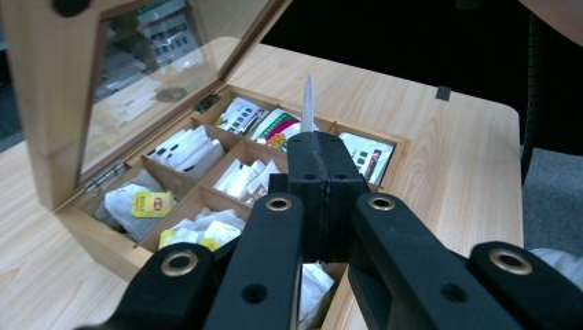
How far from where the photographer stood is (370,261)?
0.072m

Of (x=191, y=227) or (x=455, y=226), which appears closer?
(x=191, y=227)

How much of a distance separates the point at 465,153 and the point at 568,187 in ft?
4.437

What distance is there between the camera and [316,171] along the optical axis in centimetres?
9.3

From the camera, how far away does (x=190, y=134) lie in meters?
0.305

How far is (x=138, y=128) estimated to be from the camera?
0.864 feet

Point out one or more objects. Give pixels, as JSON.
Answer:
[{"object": "white tea packet", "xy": [307, 103]}]

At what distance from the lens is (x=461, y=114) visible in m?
0.476

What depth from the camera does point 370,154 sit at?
302mm

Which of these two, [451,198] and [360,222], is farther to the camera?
[451,198]

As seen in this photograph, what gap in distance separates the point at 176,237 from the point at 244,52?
19.5 cm

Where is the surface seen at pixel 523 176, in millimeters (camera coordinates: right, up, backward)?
(310, -15, -396)

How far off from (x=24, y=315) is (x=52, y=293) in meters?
0.022

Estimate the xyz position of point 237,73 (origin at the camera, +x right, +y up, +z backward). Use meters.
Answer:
(-0.100, 0.169, -0.550)

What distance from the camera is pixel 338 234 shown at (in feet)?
0.285

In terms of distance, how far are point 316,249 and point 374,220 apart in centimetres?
2.4

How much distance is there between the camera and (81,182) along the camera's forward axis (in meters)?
0.232

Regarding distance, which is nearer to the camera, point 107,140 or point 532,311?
point 532,311
